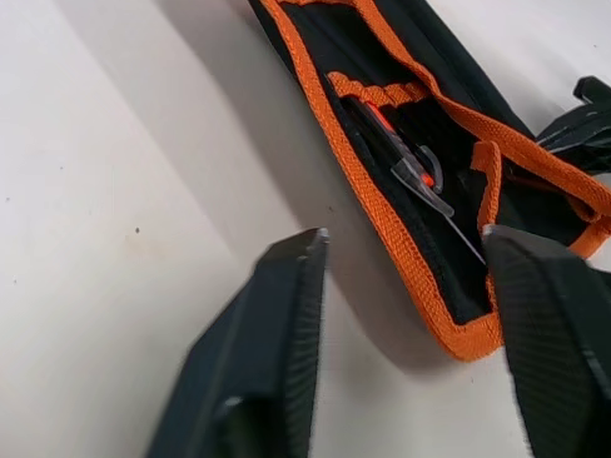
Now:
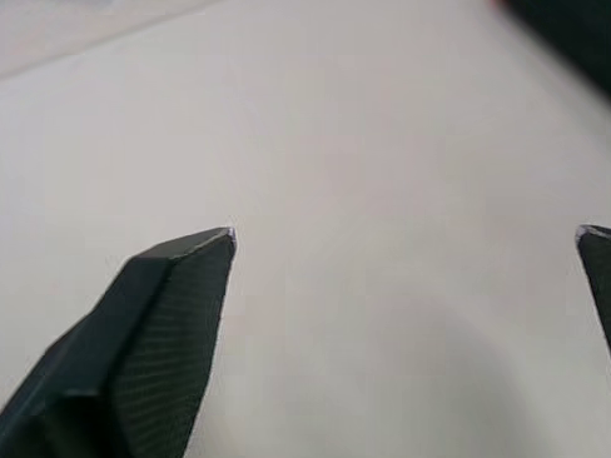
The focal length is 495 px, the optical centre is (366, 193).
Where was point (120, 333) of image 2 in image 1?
on the gripper
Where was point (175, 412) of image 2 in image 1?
on the gripper
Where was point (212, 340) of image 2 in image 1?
on the gripper
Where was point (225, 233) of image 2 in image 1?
on the gripper
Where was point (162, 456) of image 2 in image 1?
on the gripper
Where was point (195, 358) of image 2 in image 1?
on the gripper
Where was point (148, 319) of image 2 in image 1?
on the gripper
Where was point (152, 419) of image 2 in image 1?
on the gripper
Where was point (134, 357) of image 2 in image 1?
on the gripper
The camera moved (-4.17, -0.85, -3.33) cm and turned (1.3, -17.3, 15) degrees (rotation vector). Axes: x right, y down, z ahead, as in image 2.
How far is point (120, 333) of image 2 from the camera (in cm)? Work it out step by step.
In image 1: it moves with the camera, so can't triangulate
Depth ≈ 5.9 cm
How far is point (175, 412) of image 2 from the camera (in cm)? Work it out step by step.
In image 1: it moves with the camera, so can't triangulate
Depth ≈ 6.9 cm
